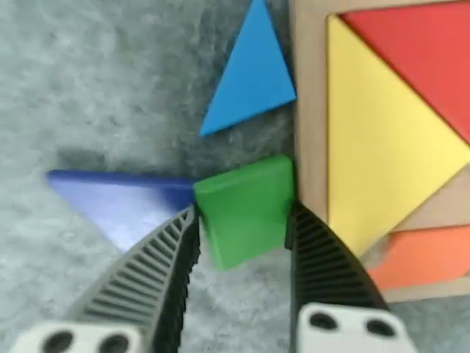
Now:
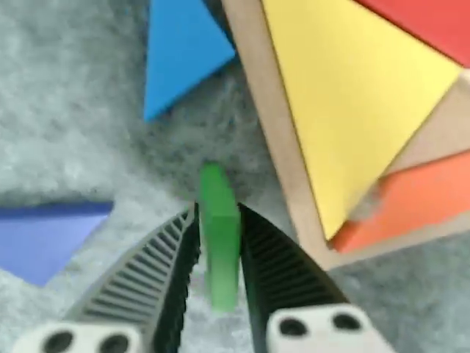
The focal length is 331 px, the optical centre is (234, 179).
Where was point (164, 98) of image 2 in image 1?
[222, 121]
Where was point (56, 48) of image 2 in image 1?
[136, 55]
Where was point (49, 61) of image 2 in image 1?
[127, 64]
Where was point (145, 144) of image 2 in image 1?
[187, 155]
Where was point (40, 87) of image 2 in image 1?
[110, 84]
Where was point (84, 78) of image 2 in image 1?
[154, 86]
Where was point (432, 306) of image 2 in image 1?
out of view
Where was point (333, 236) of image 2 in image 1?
hidden
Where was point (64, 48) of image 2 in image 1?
[144, 56]
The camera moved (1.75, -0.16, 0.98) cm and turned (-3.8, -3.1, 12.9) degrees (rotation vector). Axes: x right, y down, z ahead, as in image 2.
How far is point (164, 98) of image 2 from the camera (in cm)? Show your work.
Match in image 1: (222, 121)
Lens distortion: small
Corrected for the turn = (222, 121) rotated by (3.8, 3.1, -12.9) degrees = (224, 101)
Parallax in x = 224 - 164 = 60 px
Pixels from centre = 224 - 234 = -10 px
Depth = (focal length * move right - pixels from centre * move ahead) / parallax = (331 * 1.75 - (-10) * 0.98) / 60 = (579.25 - (-9.8)) / 60 = 589.05 / 60 = 9.8 cm
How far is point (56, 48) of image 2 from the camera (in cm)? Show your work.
Match in image 1: (136, 55)
Lens distortion: small
Corrected for the turn = (136, 55) rotated by (3.8, 3.1, -12.9) degrees = (125, 55)
Parallax in x = 125 - 56 = 69 px
Pixels from centre = 125 - 234 = -109 px
Depth = (focal length * move right - pixels from centre * move ahead) / parallax = (331 * 1.75 - (-109) * 0.98) / 69 = (579.25 - (-106.82)) / 69 = 686.07 / 69 = 9.9 cm
